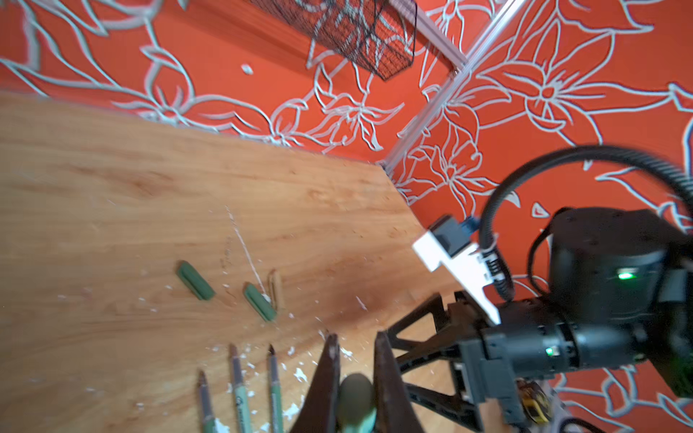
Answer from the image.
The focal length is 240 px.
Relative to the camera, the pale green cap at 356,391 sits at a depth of 68 mm.
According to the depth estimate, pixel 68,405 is 206 mm from the camera.
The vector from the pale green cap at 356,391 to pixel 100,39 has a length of 557 mm.
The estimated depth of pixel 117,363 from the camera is 236 mm.
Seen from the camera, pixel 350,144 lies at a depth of 776 mm.
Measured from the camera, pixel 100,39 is 362 mm away.
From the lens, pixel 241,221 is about 421 mm away.
